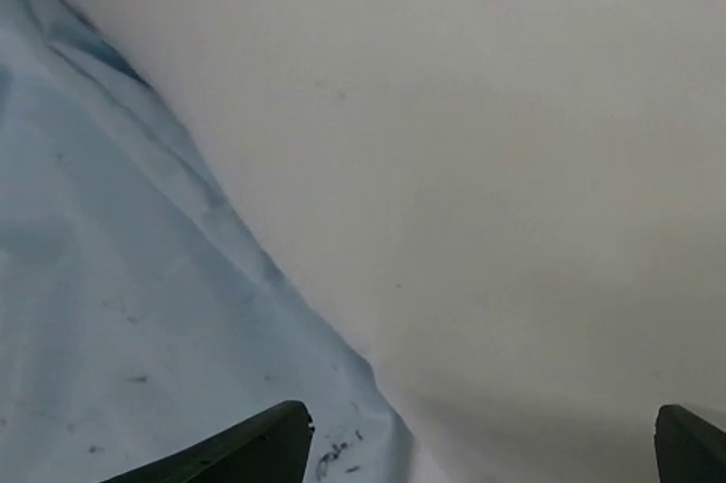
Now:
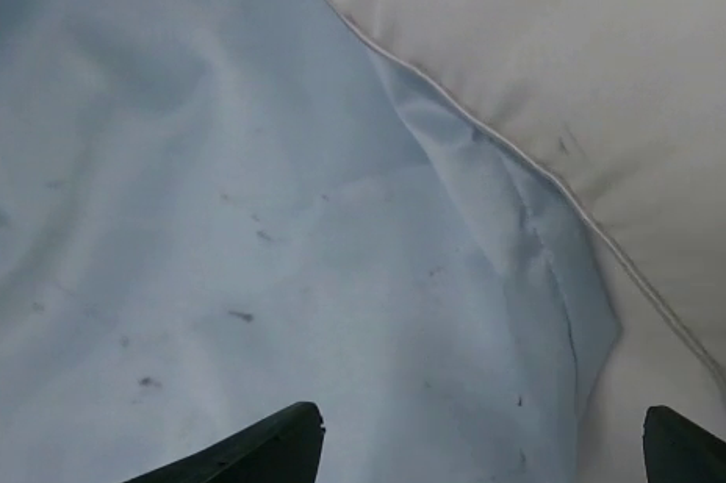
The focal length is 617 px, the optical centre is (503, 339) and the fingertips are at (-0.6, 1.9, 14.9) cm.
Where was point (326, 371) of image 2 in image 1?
[202, 396]
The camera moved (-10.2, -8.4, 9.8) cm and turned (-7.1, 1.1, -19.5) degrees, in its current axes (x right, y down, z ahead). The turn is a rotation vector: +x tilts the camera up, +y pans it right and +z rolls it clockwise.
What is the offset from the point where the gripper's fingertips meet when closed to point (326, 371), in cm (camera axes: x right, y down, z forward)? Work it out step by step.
In image 1: (202, 396)
Lens distortion: small
Without the rotation = (202, 396) rotated by (7.1, -1.1, 19.5) degrees = (197, 214)
Disparity in y = 214 - 371 = -157 px
Pixels from centre = 214 - 339 = -125 px
Depth = (focal length * move down - pixels from centre * move ahead) / disparity = (617 * (-8.4) - (-125) * 9.8) / (-157) = (-5182.8 - (-1225)) / (-157) = -3957.8 / (-157) = 25.2 cm
Right of the camera = (x - centre x) * depth / focal length = (326 - 503) * 25.2 / 617 = -7.2 cm
Down from the camera = (y - centre y) * depth / focal length = (371 - 339) * 25.2 / 617 = 1.3 cm
Offset = (right, down, depth) - fingertips = (-7.2, 1.3, 25.2) - (-0.6, 1.9, 14.9) = (-6.6, -0.6, 10.3) cm
Between the fingers? no
